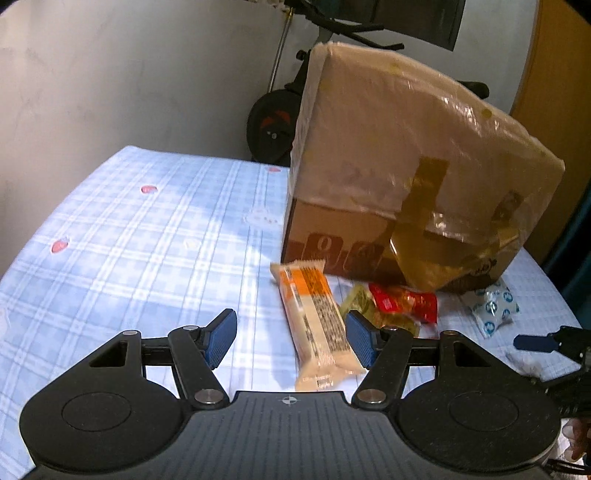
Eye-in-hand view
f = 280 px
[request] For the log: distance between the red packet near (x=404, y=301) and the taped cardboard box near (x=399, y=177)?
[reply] around 0.133 m
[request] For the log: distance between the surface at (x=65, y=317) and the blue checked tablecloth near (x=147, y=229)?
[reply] around 0.153 m
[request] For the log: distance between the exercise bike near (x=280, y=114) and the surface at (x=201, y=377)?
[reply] around 1.369 m
